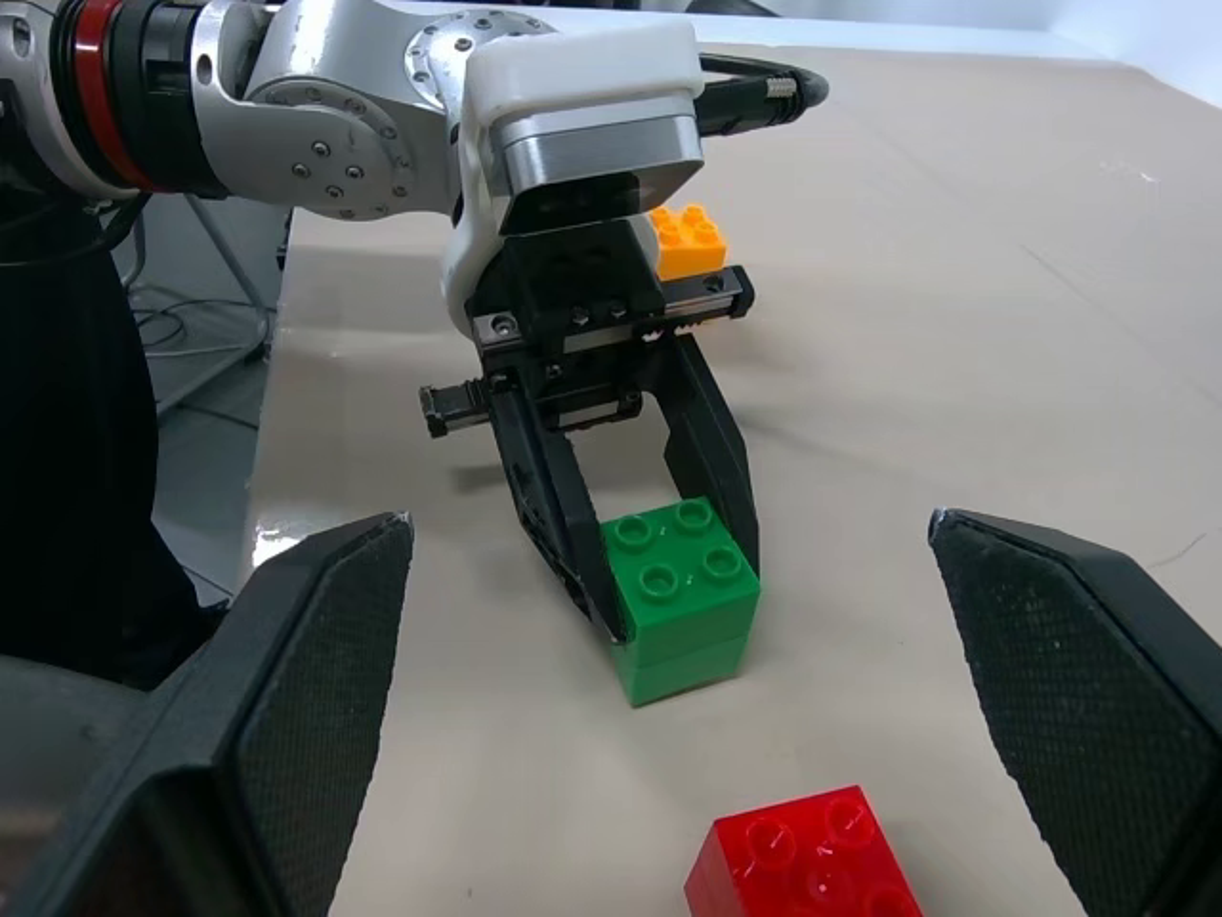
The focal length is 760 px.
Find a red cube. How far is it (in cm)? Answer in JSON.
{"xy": [804, 858], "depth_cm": 13.0}
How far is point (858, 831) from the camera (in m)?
0.134
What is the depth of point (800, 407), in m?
0.274
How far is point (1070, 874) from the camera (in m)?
0.075
